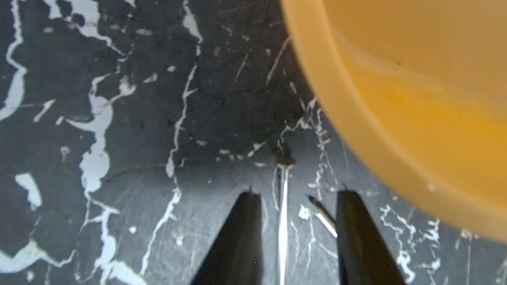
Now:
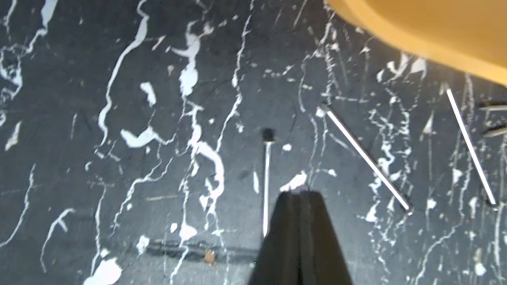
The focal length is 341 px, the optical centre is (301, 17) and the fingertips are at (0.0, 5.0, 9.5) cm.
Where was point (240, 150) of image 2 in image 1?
[179, 272]
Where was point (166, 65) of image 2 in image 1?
[57, 145]
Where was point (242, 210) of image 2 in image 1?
out of view
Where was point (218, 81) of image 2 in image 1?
[144, 169]
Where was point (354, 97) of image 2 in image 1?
[358, 188]
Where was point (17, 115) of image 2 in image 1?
out of view
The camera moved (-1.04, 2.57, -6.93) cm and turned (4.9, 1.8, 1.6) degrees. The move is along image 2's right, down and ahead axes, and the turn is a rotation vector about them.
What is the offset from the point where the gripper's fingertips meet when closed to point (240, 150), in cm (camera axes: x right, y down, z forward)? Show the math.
In image 1: (179, 272)
Lens distortion: small
Corrected for the turn = (179, 272) rotated by (-4.9, -1.8, -1.6) degrees = (166, 328)
Disparity in y = 328 - 150 = 178 px
Pixels from centre = 328 - 17 = 311 px
Depth = (focal length × move down - pixels from centre × move ahead) / disparity = (341 × 2.57 - 311 × (-6.93)) / 178 = (876.37 - (-2155.23)) / 178 = 3031.6 / 178 = 17.0 cm
Right of the camera ≈ -3.0 cm
Down from the camera ≈ 6.3 cm
From the fingertips = (right, down, depth) - fingertips = (-3.0, 6.3, 17.0) - (0.0, 5.0, 9.5) = (-3.0, 1.3, 7.5) cm
Between the fingers? no
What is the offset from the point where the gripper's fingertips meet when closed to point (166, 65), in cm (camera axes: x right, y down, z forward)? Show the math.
In image 1: (57, 145)
Lens distortion: small
Corrected for the turn = (57, 145) rotated by (-4.9, -1.8, -1.6) degrees = (35, 191)
Disparity in x = 35 - 166 = -131 px
Pixels from centre = 35 - 301 = -266 px
Depth = (focal length × move right - pixels from centre × move ahead) / disparity = (341 × (-1.04) - (-266) × (-6.93)) / (-131) = (-354.64 - 1843.38) / (-131) = -2198.02 / (-131) = 16.8 cm
Right of the camera ≈ -6.7 cm
Down from the camera ≈ 2.2 cm
From the fingertips = (right, down, depth) - fingertips = (-6.7, 2.2, 16.8) - (0.0, 5.0, 9.5) = (-6.7, -2.8, 7.3) cm
Between the fingers? no
